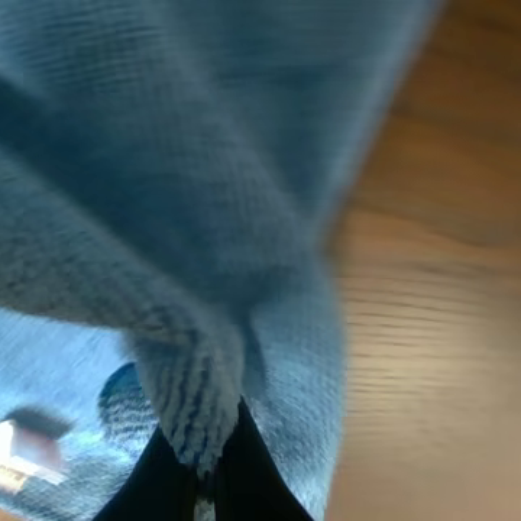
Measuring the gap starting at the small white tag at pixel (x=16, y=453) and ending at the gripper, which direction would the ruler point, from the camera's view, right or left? right
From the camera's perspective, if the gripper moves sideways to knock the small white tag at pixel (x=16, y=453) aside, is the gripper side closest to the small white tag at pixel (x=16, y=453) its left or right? left
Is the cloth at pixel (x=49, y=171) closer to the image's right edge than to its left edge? no
